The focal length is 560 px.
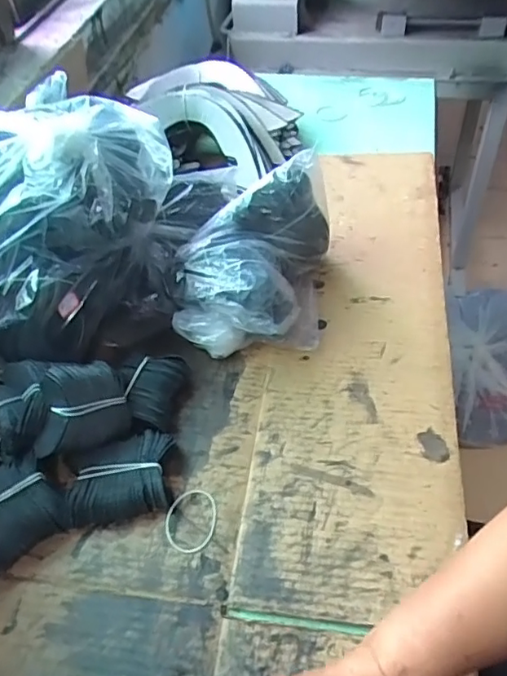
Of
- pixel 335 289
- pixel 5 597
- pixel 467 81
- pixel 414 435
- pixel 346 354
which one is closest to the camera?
pixel 5 597

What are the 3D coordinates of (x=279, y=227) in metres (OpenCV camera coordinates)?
(0.029, -0.126, 0.629)

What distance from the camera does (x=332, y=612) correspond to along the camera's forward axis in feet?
1.465

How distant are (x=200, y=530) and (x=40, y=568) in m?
0.142

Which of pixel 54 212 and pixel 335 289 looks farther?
pixel 335 289

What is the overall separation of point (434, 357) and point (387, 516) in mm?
191

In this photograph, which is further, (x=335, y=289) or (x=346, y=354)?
(x=335, y=289)

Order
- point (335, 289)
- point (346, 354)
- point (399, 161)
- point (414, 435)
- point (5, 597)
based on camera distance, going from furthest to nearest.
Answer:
1. point (399, 161)
2. point (335, 289)
3. point (346, 354)
4. point (414, 435)
5. point (5, 597)

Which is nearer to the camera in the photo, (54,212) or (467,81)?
(54,212)

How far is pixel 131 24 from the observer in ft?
3.698

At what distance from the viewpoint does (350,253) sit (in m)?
0.722

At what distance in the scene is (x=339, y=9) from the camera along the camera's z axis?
134.8 cm

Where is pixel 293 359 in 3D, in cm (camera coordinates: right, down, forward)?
(4.5, 2.4, 62.2)

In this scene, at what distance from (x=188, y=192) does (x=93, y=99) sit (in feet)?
0.517

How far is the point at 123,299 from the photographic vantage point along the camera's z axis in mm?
623

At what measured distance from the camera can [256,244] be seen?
2.016 ft

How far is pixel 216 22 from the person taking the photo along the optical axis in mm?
1501

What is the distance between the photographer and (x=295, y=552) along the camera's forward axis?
48.1 centimetres

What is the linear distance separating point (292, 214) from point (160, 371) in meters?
0.232

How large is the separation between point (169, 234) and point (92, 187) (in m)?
0.131

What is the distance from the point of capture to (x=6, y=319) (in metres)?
0.523

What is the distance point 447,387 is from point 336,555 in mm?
212

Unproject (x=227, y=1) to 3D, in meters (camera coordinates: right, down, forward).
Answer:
(-0.067, -0.849, 1.401)
